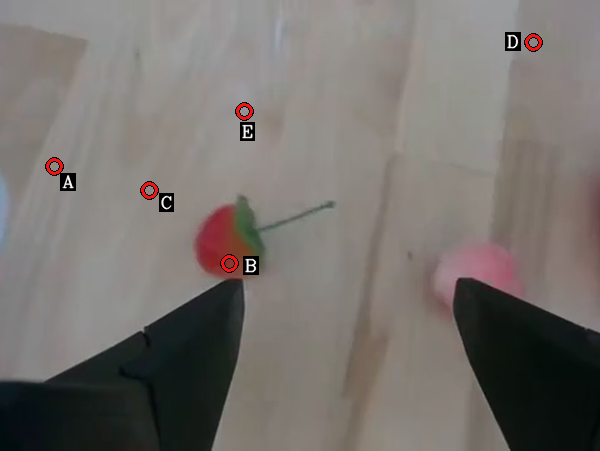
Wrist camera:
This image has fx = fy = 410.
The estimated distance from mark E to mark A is 81mm.
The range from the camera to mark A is 168mm.
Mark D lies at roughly 187mm from the camera.
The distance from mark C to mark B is 48mm.
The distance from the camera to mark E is 176mm.
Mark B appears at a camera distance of 148mm.
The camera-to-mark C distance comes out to 166mm.
